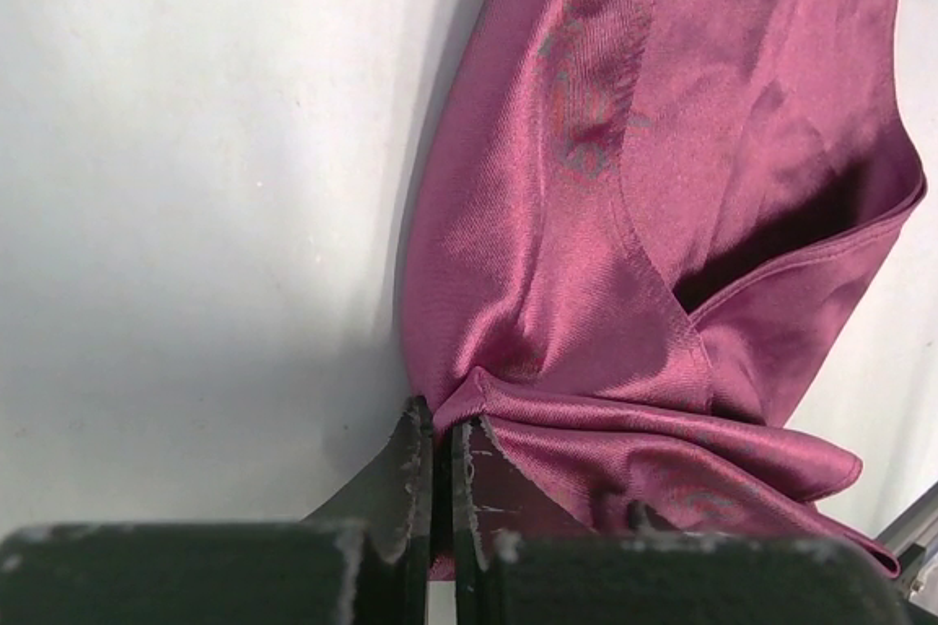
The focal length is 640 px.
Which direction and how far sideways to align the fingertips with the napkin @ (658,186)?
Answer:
Roughly 5.9cm right for the napkin @ (658,186).
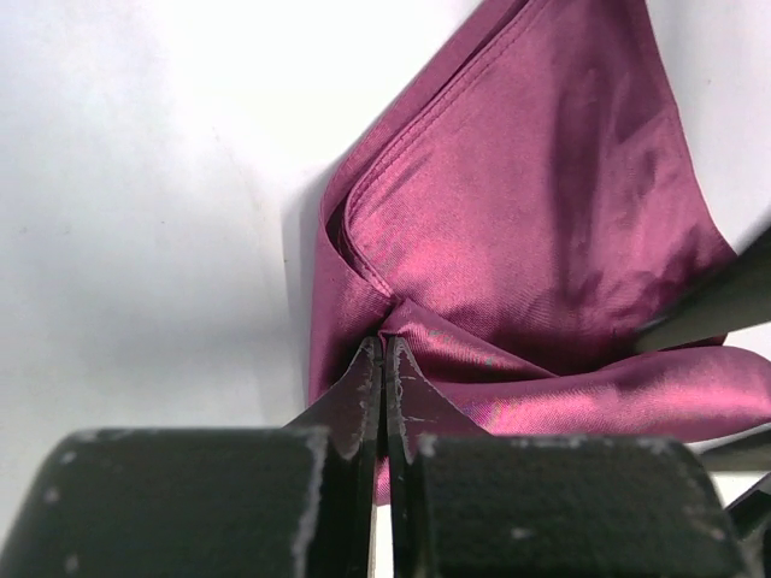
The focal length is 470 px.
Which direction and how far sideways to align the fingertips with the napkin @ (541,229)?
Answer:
Roughly 6.4cm right for the napkin @ (541,229).
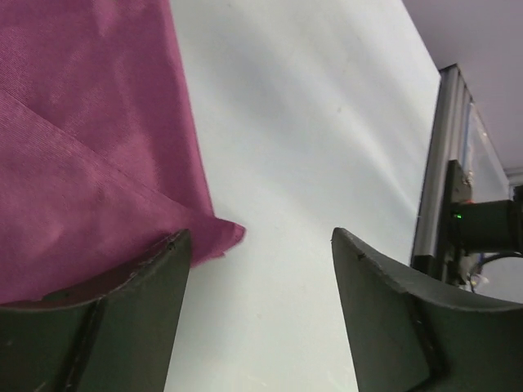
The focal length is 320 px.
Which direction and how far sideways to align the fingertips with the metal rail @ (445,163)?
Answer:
Roughly 25.1cm right for the metal rail @ (445,163).
